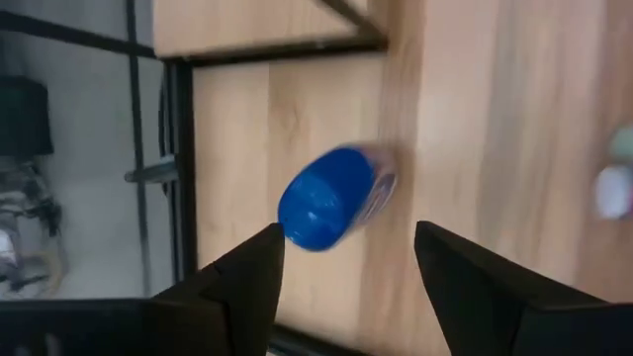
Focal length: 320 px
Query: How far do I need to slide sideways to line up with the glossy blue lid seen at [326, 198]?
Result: Left 0.7 cm
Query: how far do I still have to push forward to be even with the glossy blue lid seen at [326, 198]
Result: 5.5 cm
